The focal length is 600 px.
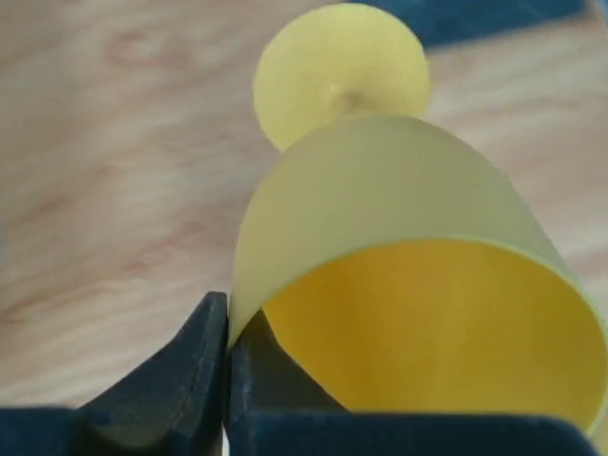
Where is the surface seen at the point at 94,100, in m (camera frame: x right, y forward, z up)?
(-0.189, 0.525, 0.115)

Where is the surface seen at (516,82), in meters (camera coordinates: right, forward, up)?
(0.160, 0.465, 0.110)

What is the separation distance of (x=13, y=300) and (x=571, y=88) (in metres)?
0.502

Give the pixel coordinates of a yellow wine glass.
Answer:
[416, 252]

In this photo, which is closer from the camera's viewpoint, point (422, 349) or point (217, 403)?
point (217, 403)

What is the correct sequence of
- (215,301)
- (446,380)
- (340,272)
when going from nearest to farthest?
(215,301), (446,380), (340,272)

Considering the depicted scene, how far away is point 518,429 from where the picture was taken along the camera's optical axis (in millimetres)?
34

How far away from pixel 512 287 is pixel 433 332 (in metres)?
0.026

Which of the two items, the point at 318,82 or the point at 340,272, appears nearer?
the point at 340,272

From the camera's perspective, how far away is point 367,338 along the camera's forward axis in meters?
0.180

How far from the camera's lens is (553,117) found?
459 mm

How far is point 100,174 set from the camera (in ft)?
1.709

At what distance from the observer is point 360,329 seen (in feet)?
0.597

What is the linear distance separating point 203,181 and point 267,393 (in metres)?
0.431

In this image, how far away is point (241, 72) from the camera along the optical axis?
502 mm

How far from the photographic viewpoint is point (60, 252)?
524 mm

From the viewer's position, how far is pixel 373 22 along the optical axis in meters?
0.238

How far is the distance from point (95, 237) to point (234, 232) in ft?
0.420
